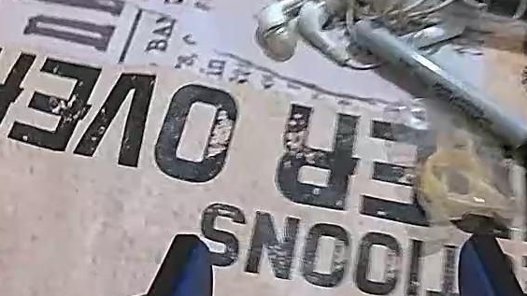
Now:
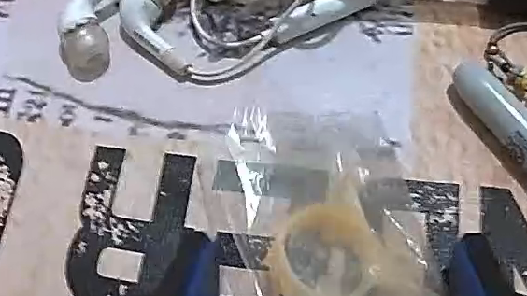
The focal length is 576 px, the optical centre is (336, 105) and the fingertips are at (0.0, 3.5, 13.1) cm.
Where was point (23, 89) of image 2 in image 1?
[231, 61]
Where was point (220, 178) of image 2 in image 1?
[374, 130]
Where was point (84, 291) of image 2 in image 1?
[290, 192]
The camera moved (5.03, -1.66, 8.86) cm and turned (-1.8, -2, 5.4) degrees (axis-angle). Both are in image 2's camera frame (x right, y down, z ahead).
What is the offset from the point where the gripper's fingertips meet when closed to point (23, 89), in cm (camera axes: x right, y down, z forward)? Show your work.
In image 1: (231, 61)
Lens distortion: too large to triangulate
Estimated depth ~ 14.2 cm
Right of the camera ~ -8.6 cm
Down from the camera ~ -0.4 cm
Offset = (right, down, depth) - fingertips = (-8.6, -0.4, 14.2) - (0.0, 3.5, 13.1) = (-8.6, -3.9, 1.1) cm
Between the fingers? no
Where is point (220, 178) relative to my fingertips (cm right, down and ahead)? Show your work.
In image 1: (374, 130)
Lens distortion: small
Without the rotation = (374, 130) rotated by (1.8, 2, -5.4) degrees = (396, 107)
Disparity in x = 396 - 220 = 176 px
Pixels from centre = 396 - 336 = 60 px
Depth = (focal length * move right - pixels from centre * move ahead) / disparity = (576 * 5.03 - 60 * 8.86) / 176 = (2897.28 - 531.6) / 176 = 2365.68 / 176 = 13.4 cm
Right of the camera = (x - centre x) * depth / focal length = (220 - 336) * 13.4 / 576 = -2.7 cm
Down from the camera = (y - centre y) * depth / focal length = (178 - 105) * 13.4 / 576 = 1.7 cm
Offset = (right, down, depth) - fingertips = (-2.7, 1.7, 13.4) - (0.0, 3.5, 13.1) = (-2.7, -1.8, 0.3) cm
Between the fingers? maybe
